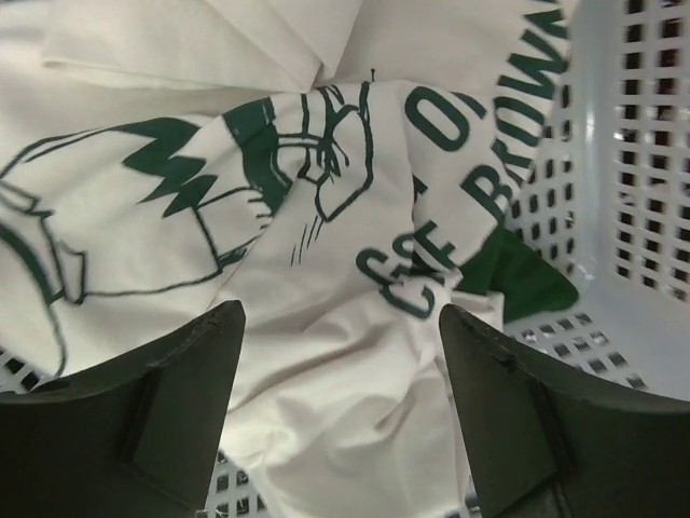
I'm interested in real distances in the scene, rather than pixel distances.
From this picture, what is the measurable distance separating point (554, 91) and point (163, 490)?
0.686 ft

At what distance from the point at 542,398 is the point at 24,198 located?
19.3 centimetres

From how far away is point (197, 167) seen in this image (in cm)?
16.6

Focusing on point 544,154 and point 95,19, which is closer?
point 95,19

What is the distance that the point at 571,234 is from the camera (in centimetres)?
22.3

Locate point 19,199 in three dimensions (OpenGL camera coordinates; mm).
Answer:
(-129, 25, -165)

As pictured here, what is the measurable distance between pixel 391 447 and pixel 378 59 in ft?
0.543

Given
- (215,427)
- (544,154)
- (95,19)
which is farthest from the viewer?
(544,154)

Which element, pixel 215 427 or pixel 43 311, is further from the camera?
pixel 43 311

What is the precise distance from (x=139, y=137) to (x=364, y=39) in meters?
0.100

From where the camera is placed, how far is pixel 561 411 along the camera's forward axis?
0.228 ft

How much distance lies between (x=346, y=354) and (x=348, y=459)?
4.6cm

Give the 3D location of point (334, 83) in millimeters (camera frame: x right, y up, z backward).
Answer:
(-5, 73, -171)

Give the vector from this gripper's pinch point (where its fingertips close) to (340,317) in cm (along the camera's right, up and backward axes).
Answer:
(-0.1, -0.3, -2.3)

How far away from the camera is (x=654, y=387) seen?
0.610ft

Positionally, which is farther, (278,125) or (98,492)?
(278,125)

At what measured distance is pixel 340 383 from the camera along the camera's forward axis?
0.171 metres

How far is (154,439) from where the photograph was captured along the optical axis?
85 millimetres

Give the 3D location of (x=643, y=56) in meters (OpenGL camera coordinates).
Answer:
(0.121, 0.084, -0.169)

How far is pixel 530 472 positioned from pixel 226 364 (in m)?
0.091

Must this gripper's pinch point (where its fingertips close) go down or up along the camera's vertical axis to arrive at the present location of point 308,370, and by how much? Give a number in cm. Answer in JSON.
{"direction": "down", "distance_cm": 2.4}

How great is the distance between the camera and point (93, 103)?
0.538ft

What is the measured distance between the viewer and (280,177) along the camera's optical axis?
0.172 meters

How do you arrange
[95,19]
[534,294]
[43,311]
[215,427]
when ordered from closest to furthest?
[215,427] < [95,19] < [43,311] < [534,294]

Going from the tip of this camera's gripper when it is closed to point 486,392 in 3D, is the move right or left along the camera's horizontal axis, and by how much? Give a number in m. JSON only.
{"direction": "right", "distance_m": 0.037}

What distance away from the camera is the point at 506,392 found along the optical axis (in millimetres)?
93

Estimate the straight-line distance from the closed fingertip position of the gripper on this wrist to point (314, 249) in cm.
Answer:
3.9
